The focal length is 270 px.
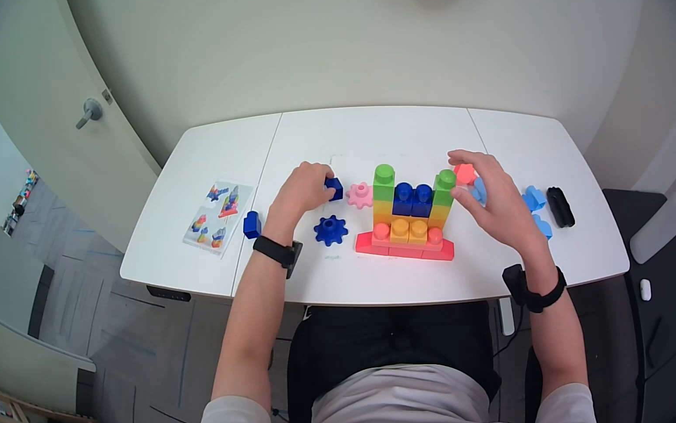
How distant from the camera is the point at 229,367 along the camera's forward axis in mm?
300

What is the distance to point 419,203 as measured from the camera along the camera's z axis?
42.4 cm

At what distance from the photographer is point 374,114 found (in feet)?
2.544

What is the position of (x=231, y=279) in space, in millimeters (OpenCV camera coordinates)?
(-226, 142, 526)

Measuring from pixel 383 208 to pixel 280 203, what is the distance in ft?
0.555

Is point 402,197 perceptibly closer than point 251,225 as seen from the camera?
Yes

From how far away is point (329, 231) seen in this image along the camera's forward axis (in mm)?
541

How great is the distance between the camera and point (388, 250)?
19.55 inches

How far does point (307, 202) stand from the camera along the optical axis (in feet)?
1.467

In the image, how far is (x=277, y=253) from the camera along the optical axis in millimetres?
407

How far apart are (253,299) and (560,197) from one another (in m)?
0.729

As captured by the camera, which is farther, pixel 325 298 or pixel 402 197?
pixel 325 298

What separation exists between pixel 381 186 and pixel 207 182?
1.715 feet

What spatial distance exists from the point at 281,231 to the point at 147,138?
0.989 metres

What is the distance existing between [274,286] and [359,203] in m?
0.272

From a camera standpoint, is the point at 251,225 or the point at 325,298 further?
the point at 251,225

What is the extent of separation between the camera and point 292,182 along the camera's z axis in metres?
0.459

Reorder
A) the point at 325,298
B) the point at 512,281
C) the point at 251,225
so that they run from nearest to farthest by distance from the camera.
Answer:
the point at 512,281
the point at 325,298
the point at 251,225

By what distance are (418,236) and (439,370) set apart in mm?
255

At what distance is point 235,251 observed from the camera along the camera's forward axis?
0.560 m

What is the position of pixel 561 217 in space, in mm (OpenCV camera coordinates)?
(544, 12, 490)

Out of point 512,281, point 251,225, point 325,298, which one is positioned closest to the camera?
point 512,281

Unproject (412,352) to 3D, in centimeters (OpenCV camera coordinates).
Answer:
(14.6, 27.4, 46.1)
